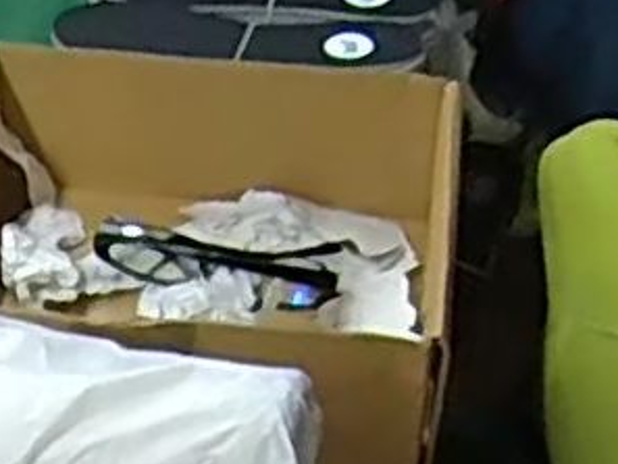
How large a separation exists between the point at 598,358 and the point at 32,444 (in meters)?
0.561

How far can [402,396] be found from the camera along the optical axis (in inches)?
23.34

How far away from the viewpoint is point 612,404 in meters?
0.926

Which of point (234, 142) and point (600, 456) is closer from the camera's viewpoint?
point (234, 142)

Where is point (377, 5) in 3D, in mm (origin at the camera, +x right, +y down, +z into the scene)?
(40, -135, 813)

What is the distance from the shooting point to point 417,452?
23.81 inches

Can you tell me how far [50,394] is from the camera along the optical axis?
18.87 inches

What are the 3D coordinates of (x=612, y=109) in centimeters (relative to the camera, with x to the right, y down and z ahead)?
(24.7, -10.0, 113.1)

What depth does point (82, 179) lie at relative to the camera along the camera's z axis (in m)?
0.794

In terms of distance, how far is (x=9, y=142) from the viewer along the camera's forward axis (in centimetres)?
74.5

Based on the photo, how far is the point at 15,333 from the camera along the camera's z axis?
51.7 cm

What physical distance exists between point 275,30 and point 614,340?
1.110 feet

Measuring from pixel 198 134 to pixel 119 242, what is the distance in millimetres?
92

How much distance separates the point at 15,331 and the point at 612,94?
72.1 centimetres

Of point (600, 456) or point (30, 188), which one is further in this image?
point (600, 456)

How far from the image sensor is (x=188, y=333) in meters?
0.572

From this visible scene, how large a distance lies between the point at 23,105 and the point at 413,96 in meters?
0.222

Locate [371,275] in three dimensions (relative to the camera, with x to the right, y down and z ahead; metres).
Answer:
(0.033, 0.023, 0.731)

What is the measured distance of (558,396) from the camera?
37.04 inches

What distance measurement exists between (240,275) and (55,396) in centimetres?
24.1
